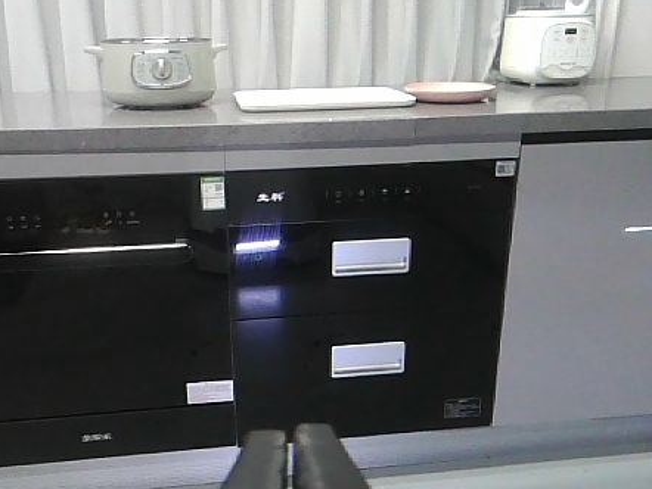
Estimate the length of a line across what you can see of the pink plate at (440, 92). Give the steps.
Actual size ≈ 18.5 cm
Edge pixels: (406, 92), (493, 92)
Size in pixels = 493 − 406 = 87 px
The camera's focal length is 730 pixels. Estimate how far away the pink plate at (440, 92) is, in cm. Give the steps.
Distance = focal length × actual size / size in pixels = 730 × 18.5 / 87 = 155.2 cm
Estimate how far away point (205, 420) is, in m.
1.593
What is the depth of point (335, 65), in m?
1.979
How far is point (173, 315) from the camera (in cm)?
148.3
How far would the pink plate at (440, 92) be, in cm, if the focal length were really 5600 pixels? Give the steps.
Distance = focal length × actual size / size in pixels = 5600 × 18.5 / 87 = 1190.8 cm
